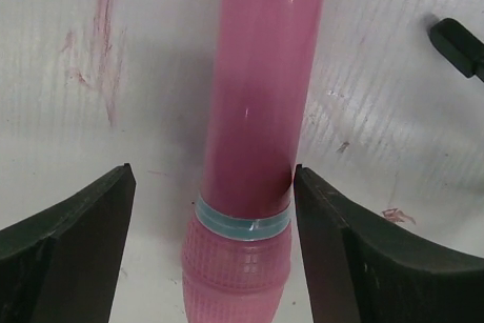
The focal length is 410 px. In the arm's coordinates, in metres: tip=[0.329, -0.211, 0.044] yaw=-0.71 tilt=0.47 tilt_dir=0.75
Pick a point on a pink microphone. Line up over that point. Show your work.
Pink microphone: at (236, 254)
Spot straight below the gripper: (213, 176)
Gap right in the picture ≈ 0.007 m
Gap up in the picture ≈ -0.025 m
Picture right, in the arm's axes = (cos(yaw), sin(yaw)) = (cos(-0.71), sin(-0.71)) = (0.758, -0.652)
Picture up, in the arm's axes = (-sin(yaw), cos(yaw)) = (0.652, 0.758)
Move = gap right × picture right + gap up × picture up = 0.007 × (0.758, -0.652) + (-0.025) × (0.652, 0.758) = (-0.011, -0.024) m
Target = tip + move = (0.329, -0.211) + (-0.011, -0.024) = (0.318, -0.235) m
Distance to move = √((-0.011)² + (-0.024)²) = 0.026 m
Lined up to begin with (within 0.02 m)? 0.026 ≥ 0.02, so no
